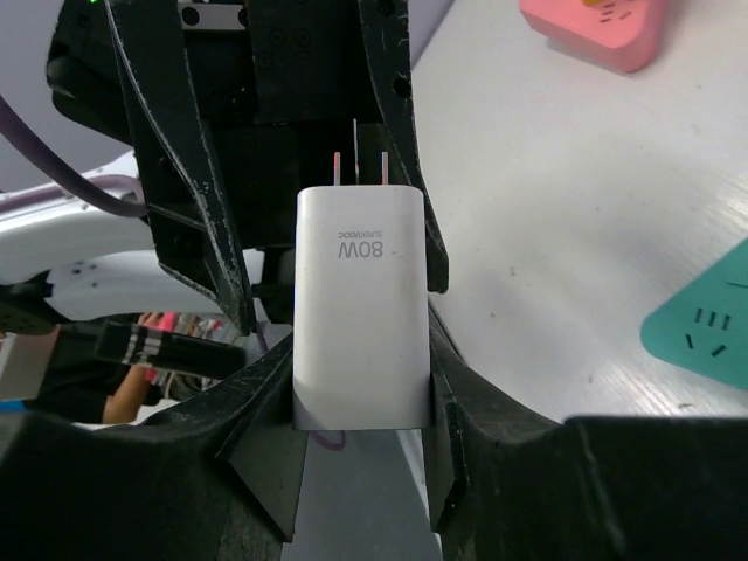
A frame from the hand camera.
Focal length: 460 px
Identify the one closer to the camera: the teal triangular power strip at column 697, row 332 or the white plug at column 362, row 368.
The white plug.
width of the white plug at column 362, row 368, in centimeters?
3.0cm.
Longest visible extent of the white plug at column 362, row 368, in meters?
0.055m.
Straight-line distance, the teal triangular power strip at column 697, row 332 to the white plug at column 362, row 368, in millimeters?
210mm.
